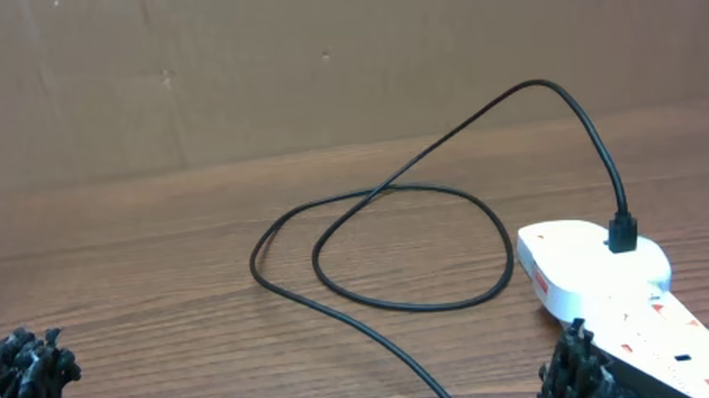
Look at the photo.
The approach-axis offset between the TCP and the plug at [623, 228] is 17.6 cm.
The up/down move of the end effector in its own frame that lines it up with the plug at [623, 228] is 7.5 cm down.
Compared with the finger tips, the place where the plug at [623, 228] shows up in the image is higher.
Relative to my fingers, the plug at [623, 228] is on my right.
